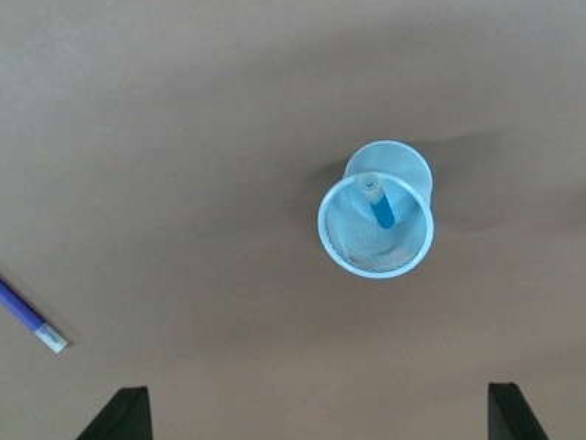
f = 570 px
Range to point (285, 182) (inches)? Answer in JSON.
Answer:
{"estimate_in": 21.5}
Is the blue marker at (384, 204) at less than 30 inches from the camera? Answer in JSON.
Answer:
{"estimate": true}
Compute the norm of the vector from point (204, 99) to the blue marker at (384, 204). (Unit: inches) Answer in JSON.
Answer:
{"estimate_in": 7.6}
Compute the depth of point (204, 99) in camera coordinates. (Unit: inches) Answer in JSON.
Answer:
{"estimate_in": 21.1}
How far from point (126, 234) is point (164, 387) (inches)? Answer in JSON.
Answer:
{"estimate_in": 7.6}
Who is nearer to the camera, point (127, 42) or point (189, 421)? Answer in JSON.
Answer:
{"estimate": "point (127, 42)"}
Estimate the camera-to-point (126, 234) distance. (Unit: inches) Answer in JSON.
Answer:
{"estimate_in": 24.3}
